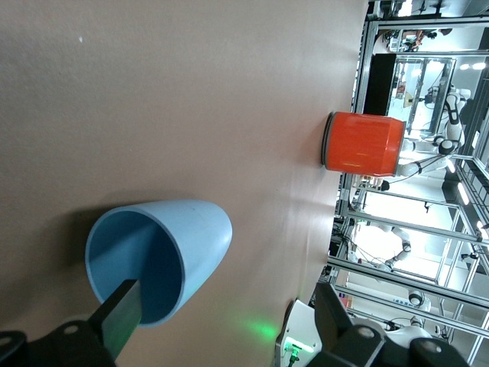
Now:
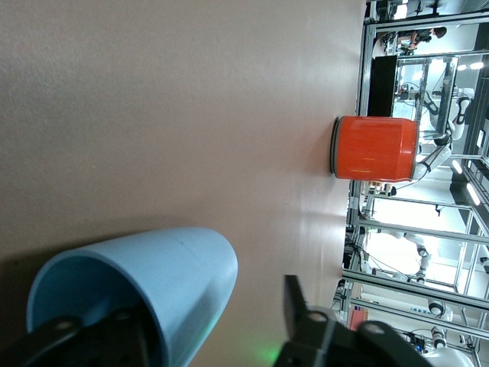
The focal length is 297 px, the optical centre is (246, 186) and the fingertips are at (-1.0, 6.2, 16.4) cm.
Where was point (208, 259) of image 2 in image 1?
[212, 222]
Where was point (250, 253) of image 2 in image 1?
[242, 229]
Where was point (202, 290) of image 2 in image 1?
[208, 243]
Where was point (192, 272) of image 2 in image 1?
[201, 229]
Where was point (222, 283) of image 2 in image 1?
[221, 241]
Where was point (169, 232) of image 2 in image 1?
[183, 201]
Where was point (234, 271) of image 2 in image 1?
[229, 237]
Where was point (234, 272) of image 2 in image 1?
[229, 238]
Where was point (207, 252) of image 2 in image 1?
[211, 217]
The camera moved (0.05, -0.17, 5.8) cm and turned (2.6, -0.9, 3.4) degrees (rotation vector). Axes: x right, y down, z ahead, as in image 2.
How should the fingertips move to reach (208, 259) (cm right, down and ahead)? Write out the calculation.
Same point in image 1: (212, 222)
Lens distortion: small
Corrected for the turn = (212, 222) rotated by (-2.6, 0.9, -3.4) degrees = (219, 238)
Disparity in y = 238 - 259 = -21 px
Pixels from centre = 238 - 186 = 52 px
Depth = (focal length * move down - pixels from centre * move ahead) / disparity = (297 * (-0.17) - 52 * 5.8) / (-21) = (-50.49 - 301.6) / (-21) = -352.09 / (-21) = 16.8 cm
Right of the camera = (x - centre x) * depth / focal length = (208 - 246) * 16.8 / 297 = -2.1 cm
Down from the camera = (y - centre y) * depth / focal length = (259 - 186) * 16.8 / 297 = 4.1 cm
Offset = (right, down, depth) - fingertips = (-2.1, 4.1, 16.8) - (-1.0, 6.2, 16.4) = (-1.1, -2.1, 0.4) cm
If I closed now, would that point be between the fingertips? no
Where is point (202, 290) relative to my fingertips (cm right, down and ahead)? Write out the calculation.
Same point in image 1: (208, 243)
Lens distortion: small
Corrected for the turn = (208, 243) rotated by (-2.6, 0.9, -3.4) degrees = (216, 259)
Disparity in y = 259 - 290 = -31 px
Pixels from centre = 259 - 186 = 73 px
Depth = (focal length * move down - pixels from centre * move ahead) / disparity = (297 * (-0.17) - 73 * 5.8) / (-31) = (-50.49 - 423.4) / (-31) = -473.89 / (-31) = 15.3 cm
Right of the camera = (x - centre x) * depth / focal length = (202 - 246) * 15.3 / 297 = -2.3 cm
Down from the camera = (y - centre y) * depth / focal length = (290 - 186) * 15.3 / 297 = 5.4 cm
Offset = (right, down, depth) - fingertips = (-2.3, 5.4, 15.3) - (-1.0, 6.2, 16.4) = (-1.3, -0.8, -1.1) cm
If I closed now, would that point be between the fingertips? yes
